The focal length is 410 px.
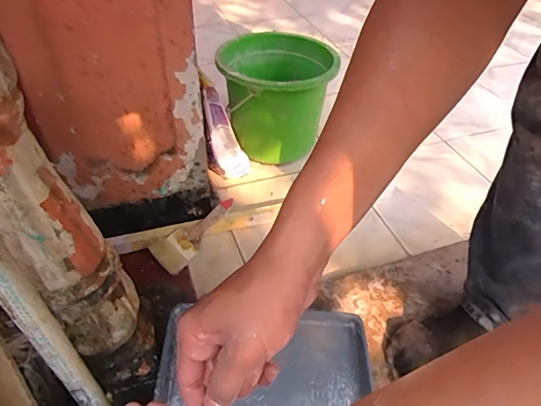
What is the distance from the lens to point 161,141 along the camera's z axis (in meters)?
0.704

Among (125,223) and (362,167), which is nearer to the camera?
(362,167)

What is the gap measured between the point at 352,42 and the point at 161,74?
117.4 cm

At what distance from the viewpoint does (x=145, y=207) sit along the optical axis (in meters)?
0.770

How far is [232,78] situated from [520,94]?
20.38 inches

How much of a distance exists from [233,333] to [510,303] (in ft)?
1.509

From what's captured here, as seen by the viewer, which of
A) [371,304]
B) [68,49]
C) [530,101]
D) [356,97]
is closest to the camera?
[356,97]

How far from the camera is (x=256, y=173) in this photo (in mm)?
967

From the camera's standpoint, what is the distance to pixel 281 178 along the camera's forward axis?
95.6 cm

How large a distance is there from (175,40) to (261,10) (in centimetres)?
144.1

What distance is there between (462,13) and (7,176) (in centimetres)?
34.4

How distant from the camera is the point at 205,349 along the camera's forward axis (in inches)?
12.14

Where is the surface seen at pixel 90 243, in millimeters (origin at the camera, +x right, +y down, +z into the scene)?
(-173, 39, 399)

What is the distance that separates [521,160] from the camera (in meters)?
0.478

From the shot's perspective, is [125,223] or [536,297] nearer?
[536,297]

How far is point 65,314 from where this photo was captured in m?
0.418

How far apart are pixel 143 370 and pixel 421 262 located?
501 mm

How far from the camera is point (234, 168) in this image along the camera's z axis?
916mm

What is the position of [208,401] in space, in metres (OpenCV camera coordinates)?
(-0.046, 0.148, 0.309)

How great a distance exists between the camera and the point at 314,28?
1.746 meters

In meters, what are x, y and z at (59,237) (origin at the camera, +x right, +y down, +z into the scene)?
(-0.184, 0.030, 0.362)

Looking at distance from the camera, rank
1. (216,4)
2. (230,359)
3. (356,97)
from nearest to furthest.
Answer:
(230,359) → (356,97) → (216,4)

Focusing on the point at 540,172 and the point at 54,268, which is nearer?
the point at 54,268
